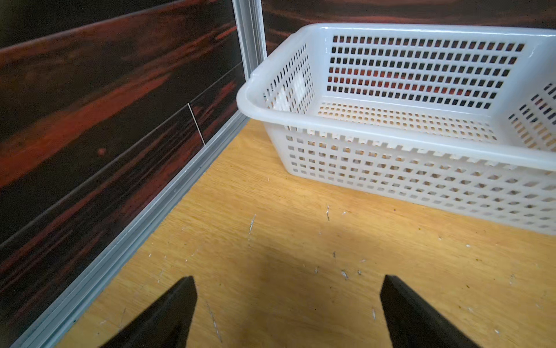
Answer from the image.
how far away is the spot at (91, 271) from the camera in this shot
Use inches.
8.7 in.

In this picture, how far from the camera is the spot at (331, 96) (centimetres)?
35.0 cm.

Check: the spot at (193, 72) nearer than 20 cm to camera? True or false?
False.

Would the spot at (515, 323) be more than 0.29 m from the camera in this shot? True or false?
False.

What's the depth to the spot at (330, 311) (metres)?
0.161 m.

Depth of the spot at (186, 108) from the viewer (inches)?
12.7 in.

